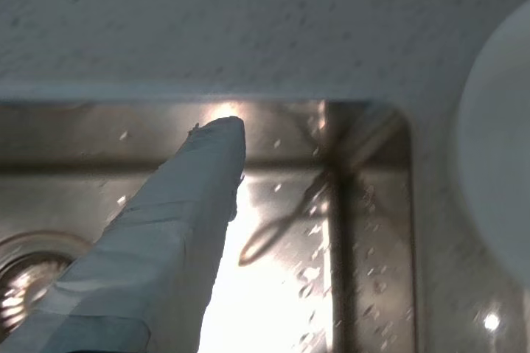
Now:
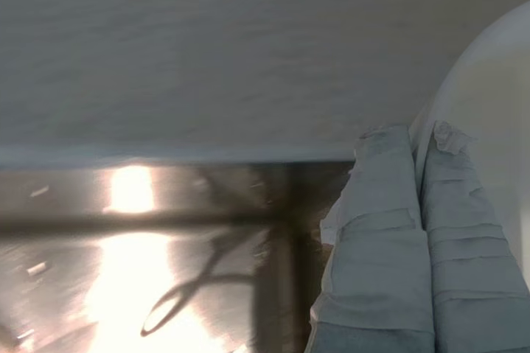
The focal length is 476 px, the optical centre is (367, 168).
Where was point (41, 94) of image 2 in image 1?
[108, 43]
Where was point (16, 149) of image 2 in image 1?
[91, 87]
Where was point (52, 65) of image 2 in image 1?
[116, 19]
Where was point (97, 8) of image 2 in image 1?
out of view
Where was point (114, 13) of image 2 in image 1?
out of view
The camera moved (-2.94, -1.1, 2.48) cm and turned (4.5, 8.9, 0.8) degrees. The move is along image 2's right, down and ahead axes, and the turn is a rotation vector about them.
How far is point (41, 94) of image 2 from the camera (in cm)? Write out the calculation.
In image 1: (108, 43)
Lens distortion: small
Corrected for the turn = (108, 43) rotated by (-4.5, -8.9, -0.8) degrees = (7, 76)
Disparity in x = 7 - 41 = -34 px
Pixels from centre = 7 - 367 = -360 px
Depth = (focal length * move right - pixels from centre * move ahead) / disparity = (476 * (-2.94) - (-360) * 2.48) / (-34) = (-1399.44 - (-892.8)) / (-34) = -506.64 / (-34) = 14.9 cm
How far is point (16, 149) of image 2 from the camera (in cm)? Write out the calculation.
In image 1: (91, 87)
Lens distortion: small
Corrected for the turn = (91, 87) rotated by (-4.5, -8.9, -0.8) degrees = (-16, 123)
Disparity in x = -16 - 16 = -32 px
Pixels from centre = -16 - 367 = -383 px
Depth = (focal length * move right - pixels from centre * move ahead) / disparity = (476 * (-2.94) - (-383) * 2.48) / (-32) = (-1399.44 - (-949.84)) / (-32) = -449.6 / (-32) = 14.1 cm
